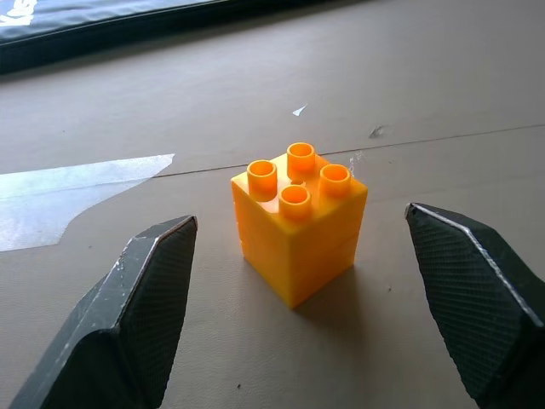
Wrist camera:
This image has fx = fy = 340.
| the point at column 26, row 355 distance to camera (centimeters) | 11.3 |
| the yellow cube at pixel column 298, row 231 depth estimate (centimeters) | 9.7 |
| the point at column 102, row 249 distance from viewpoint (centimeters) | 14.4 |
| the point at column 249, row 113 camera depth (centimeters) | 20.7 |
